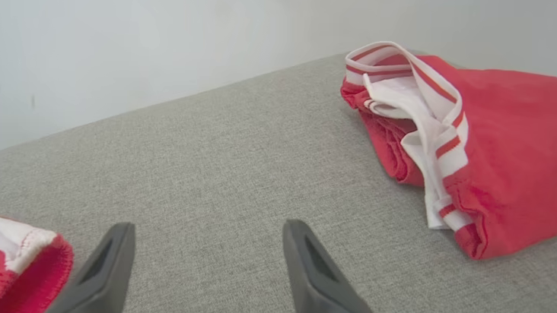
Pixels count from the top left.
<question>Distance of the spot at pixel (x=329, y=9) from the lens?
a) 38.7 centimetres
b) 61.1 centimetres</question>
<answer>b</answer>
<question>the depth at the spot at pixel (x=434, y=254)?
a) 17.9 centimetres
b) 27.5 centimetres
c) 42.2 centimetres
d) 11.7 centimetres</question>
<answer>a</answer>
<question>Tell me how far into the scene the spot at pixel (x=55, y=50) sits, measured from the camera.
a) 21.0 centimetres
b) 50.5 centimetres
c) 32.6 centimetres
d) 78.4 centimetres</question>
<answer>b</answer>
